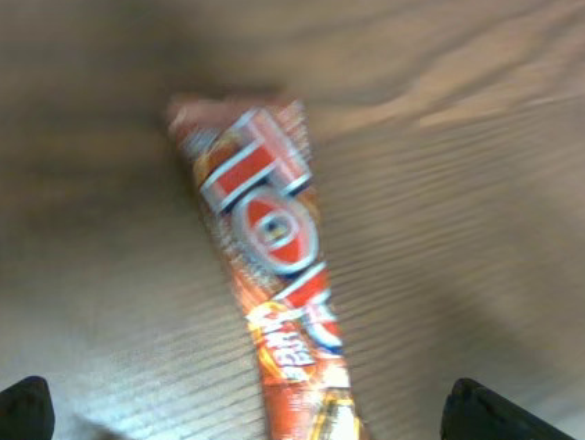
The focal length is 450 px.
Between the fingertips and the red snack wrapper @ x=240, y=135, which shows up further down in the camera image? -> the fingertips
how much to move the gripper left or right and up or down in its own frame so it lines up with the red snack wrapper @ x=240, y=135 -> left 0.1 centimeters, up 3.6 centimeters
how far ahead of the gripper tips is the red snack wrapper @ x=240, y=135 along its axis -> 9.3 centimeters
